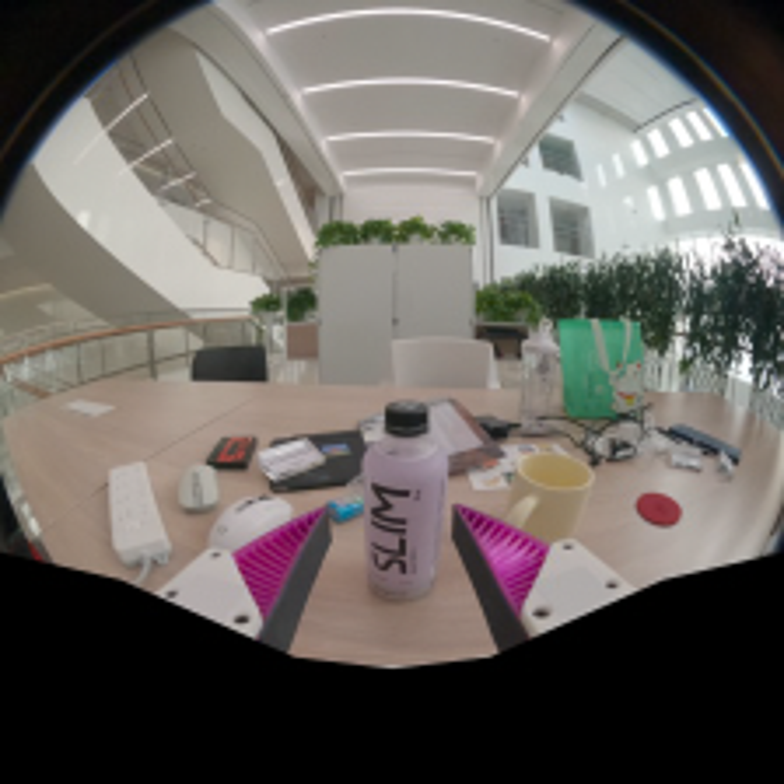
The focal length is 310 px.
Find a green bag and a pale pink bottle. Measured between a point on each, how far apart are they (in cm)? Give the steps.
Green bag: at (600, 365), depth ~ 64.4 cm
Pale pink bottle: at (404, 509), depth ~ 19.9 cm
Offset in the image plane ~ 53.5 cm
Depth offset = 64.4 - 19.9 = 44.5 cm
Straight-line distance = sqrt(offset in the image plane**2 + depth offset**2) = sqrt(53.5**2 + 44.5**2) = 69.6 cm
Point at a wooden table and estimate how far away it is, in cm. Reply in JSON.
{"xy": [141, 428], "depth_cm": 57.5}
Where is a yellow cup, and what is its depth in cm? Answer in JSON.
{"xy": [554, 470], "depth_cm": 32.3}
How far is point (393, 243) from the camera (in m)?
2.869
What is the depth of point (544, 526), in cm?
25.9
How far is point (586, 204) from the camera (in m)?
5.162
